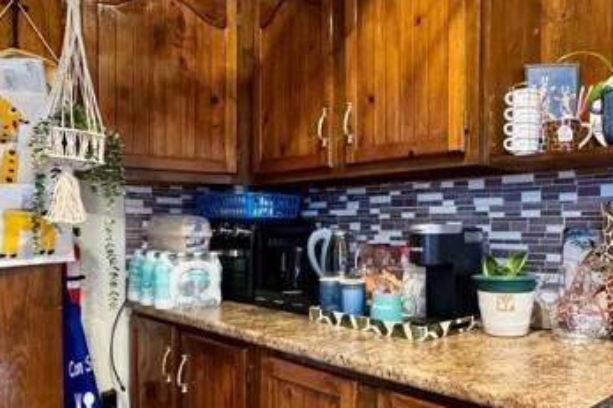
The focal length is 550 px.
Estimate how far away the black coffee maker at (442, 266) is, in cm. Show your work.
Edges: (445, 222), (445, 321)
Physical size ≈ 31.2 cm
Apparent size = 321 - 222 = 99 px
Depth = focal length * physical size / apparent size = 550 * 31.2 / 99 = 173.3 cm
